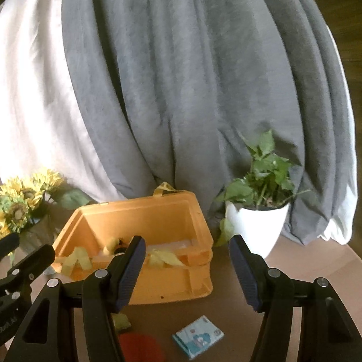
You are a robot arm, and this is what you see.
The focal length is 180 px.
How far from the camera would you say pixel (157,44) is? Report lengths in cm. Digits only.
32.1
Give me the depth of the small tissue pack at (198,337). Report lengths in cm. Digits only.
19.1
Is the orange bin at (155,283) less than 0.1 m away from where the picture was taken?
No.
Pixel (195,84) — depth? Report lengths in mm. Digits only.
306
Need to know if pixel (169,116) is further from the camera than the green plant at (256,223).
Yes.
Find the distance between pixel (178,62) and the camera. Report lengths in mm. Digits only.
291
